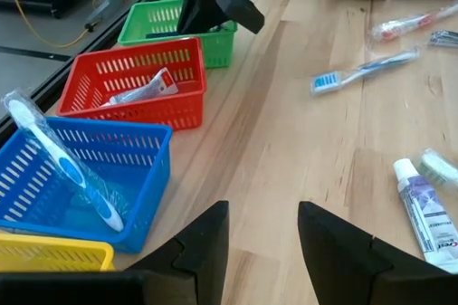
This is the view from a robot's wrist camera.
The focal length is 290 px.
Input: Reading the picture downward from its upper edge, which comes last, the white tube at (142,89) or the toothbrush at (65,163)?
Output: the toothbrush
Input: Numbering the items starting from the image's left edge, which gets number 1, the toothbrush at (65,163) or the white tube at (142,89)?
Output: the toothbrush
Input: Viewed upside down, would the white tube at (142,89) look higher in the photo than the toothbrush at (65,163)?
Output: no
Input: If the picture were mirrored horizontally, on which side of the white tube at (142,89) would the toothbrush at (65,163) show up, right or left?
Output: right
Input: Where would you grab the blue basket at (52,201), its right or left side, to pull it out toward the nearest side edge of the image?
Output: left
